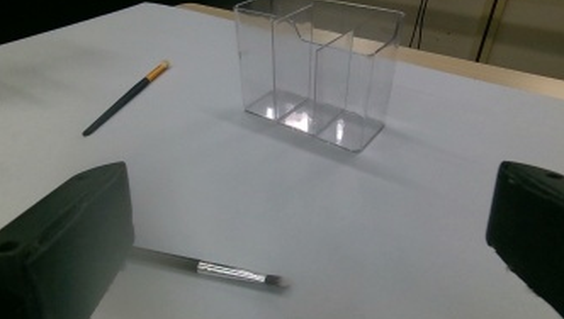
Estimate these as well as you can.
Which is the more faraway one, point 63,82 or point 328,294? point 63,82
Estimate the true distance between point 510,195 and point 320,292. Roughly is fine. 15 cm
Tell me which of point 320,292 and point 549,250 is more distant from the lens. point 320,292
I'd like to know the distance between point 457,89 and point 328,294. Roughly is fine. 28 cm
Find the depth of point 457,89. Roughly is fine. 39 cm
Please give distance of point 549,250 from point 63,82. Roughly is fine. 48 cm
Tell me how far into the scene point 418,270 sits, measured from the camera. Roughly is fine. 22 cm
